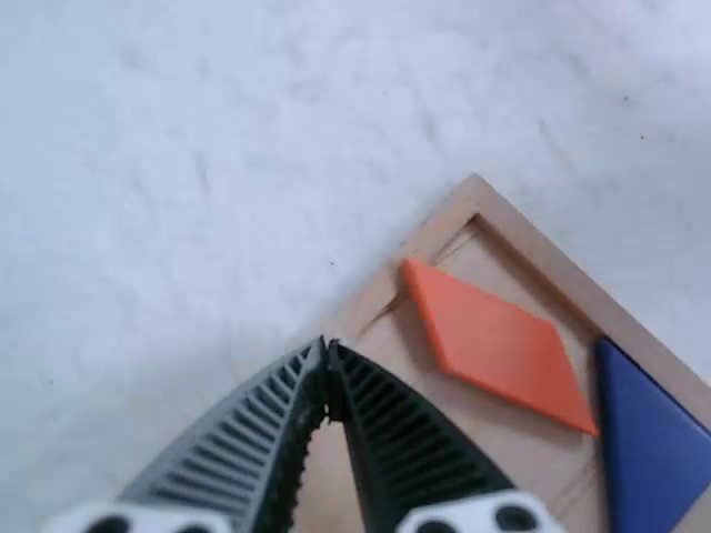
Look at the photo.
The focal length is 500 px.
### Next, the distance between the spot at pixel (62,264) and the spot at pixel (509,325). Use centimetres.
approx 13.9 cm

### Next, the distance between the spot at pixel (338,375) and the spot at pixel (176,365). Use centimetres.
approx 6.3 cm

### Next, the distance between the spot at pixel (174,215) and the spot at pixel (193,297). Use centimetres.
approx 2.7 cm

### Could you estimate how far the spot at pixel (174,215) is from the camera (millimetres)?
160 mm, roughly.

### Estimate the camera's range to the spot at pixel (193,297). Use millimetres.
156 mm.

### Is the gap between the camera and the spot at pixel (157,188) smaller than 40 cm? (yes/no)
yes

